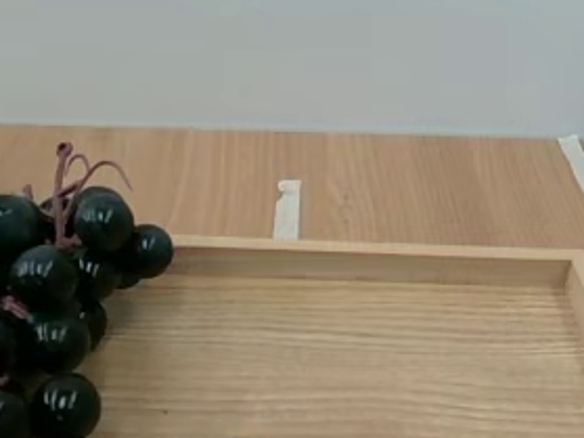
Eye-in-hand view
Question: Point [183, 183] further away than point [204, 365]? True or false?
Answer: True

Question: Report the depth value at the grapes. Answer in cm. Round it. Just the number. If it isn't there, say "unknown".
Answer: 26

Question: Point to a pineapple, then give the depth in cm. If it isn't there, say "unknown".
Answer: unknown

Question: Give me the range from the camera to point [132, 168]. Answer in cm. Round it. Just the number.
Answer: 45

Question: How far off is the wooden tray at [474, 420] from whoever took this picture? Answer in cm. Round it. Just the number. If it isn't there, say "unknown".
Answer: 28

